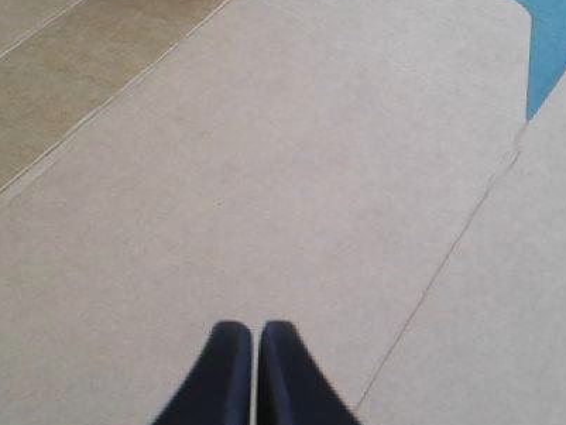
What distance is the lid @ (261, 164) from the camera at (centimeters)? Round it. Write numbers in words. thirty-five centimetres
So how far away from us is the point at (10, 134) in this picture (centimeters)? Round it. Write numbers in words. thirty-five centimetres
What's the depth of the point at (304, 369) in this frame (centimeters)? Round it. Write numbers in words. ten centimetres
